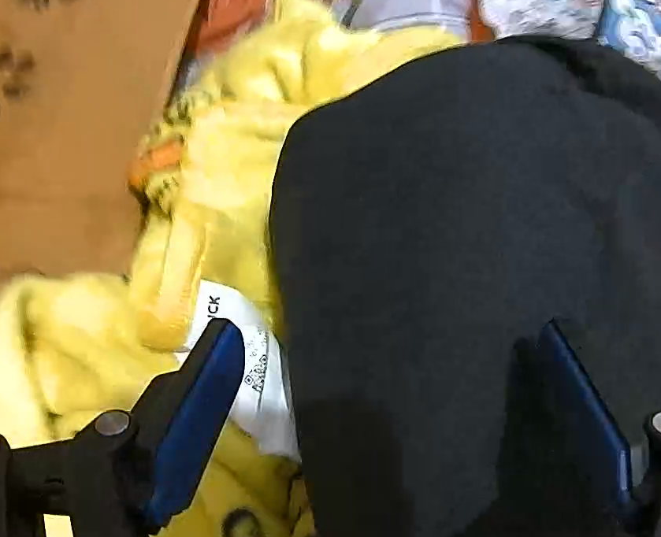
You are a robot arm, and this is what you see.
Say the depth of the spot at 123,383. No need to be exact. Reply in plain English.
Around 19 cm.
How much distance separates the camera from the spot at 191,102? No need to be exact. Reply in plain English.
The camera is 33 cm from the spot at 191,102.
What's the camera's distance to the spot at 140,38? No need to be exact. Reply in plain English.
Its depth is about 35 cm.
Could you estimate how far the spot at 173,9 is from the camera? No need to be exact. Reply in plain English.
38 cm from the camera.
